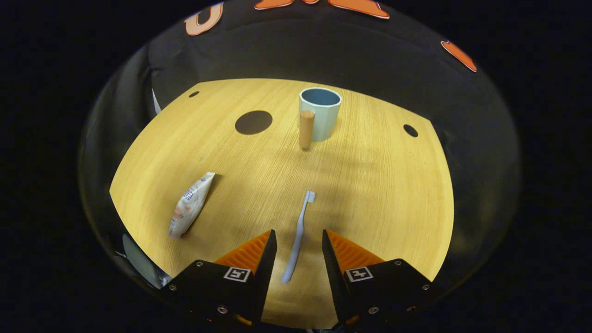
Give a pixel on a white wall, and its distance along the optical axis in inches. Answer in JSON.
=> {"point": null, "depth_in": null}
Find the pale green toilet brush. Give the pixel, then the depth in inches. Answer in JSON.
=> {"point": null, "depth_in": null}
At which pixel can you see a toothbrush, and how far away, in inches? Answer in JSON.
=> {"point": [298, 236], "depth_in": 7.7}
